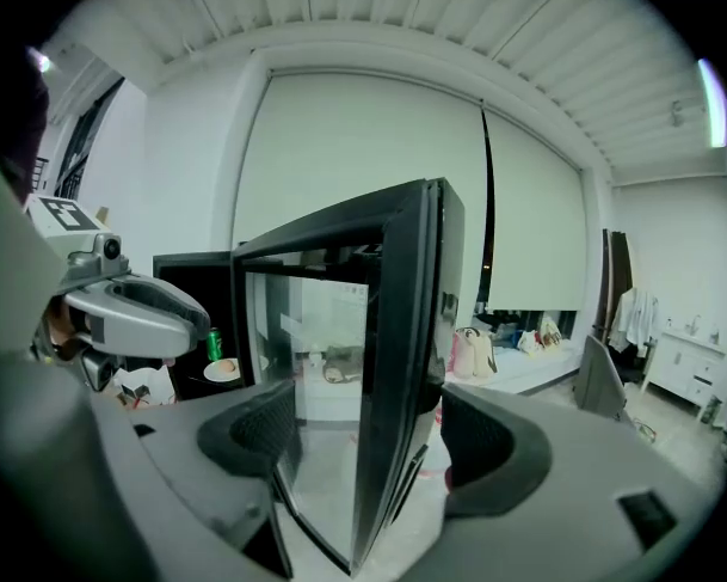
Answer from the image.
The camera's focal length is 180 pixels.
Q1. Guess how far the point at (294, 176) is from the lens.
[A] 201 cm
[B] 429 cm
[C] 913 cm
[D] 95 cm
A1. D

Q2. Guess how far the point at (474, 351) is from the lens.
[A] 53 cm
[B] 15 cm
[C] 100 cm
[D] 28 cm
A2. C

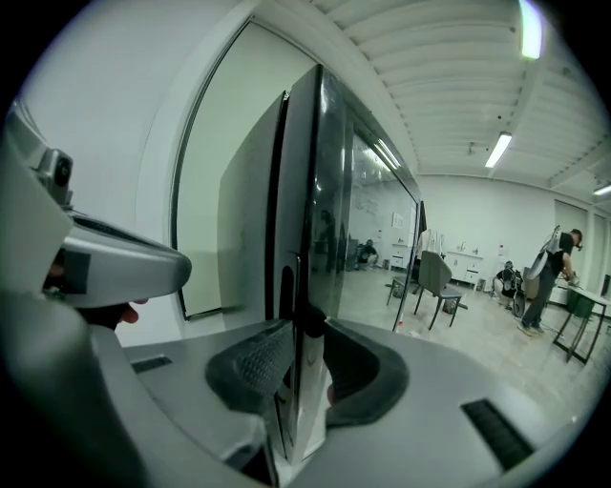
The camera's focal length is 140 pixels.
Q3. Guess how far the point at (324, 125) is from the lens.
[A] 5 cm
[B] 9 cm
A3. B

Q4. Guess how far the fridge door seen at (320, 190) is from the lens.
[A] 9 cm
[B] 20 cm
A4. A

